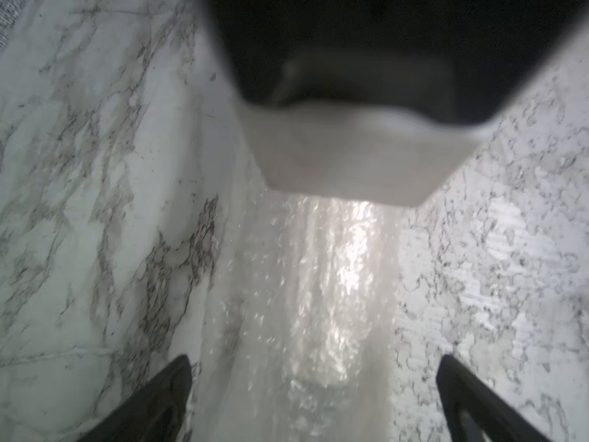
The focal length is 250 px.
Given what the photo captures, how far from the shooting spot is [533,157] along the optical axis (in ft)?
0.55

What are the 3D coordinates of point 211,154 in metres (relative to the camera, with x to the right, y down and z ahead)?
(-0.069, -0.052, 0.212)

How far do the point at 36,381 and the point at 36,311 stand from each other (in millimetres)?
50

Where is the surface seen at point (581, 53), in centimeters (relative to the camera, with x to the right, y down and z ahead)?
(21.5, -11.8, 17.5)

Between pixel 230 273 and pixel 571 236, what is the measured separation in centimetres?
23.5

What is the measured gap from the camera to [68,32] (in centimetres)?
26.9

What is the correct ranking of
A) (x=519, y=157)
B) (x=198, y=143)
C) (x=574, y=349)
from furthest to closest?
(x=198, y=143) → (x=519, y=157) → (x=574, y=349)

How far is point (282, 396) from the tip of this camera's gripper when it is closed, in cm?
9.3

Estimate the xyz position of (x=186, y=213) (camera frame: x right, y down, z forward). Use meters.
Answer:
(-0.087, -0.005, 0.205)

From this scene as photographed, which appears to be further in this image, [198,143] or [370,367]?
[198,143]

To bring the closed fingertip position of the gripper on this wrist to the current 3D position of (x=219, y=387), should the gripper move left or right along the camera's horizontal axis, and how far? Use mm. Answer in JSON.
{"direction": "left", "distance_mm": 57}

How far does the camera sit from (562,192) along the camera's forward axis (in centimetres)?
15.9

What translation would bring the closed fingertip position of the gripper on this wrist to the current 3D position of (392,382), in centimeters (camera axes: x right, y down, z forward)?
(5.8, 4.6, 6.1)

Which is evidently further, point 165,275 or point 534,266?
point 165,275

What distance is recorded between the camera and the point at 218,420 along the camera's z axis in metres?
0.17

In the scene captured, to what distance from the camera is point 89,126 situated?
0.24 meters

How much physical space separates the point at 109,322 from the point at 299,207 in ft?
0.55

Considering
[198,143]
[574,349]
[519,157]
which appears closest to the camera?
[574,349]

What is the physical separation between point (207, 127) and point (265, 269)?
0.411 ft

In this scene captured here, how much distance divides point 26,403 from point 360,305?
0.852 feet

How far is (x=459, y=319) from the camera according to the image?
15.5 centimetres

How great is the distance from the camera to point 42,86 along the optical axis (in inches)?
10.22

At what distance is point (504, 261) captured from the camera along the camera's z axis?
0.16 m

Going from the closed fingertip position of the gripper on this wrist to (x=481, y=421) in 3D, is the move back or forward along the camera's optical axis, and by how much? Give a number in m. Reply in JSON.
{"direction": "back", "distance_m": 0.028}

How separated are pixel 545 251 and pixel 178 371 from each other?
8.60 inches

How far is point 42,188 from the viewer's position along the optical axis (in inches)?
9.23
